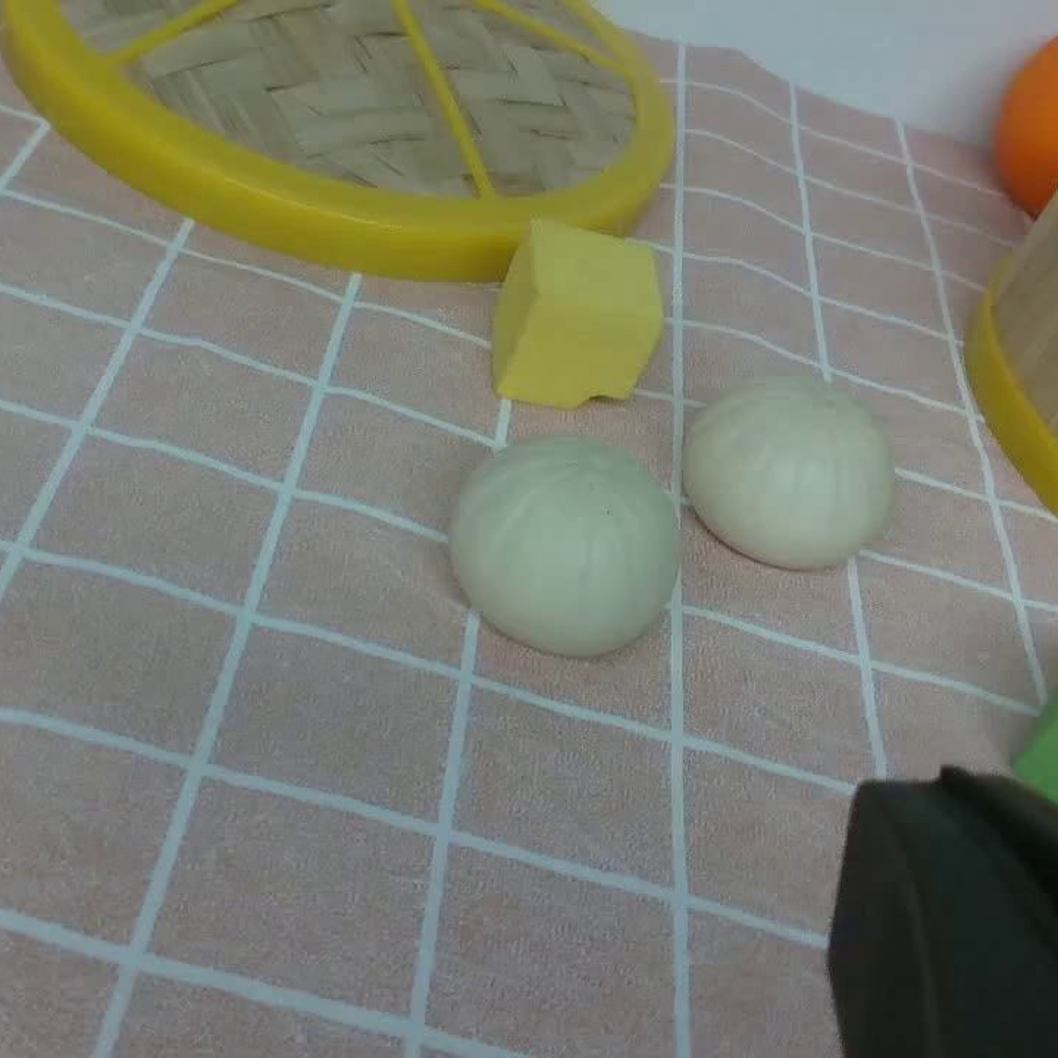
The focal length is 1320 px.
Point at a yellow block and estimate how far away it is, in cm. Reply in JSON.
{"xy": [579, 299], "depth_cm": 33.5}
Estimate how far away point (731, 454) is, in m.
0.327
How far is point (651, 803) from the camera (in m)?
0.282
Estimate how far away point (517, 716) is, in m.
0.288
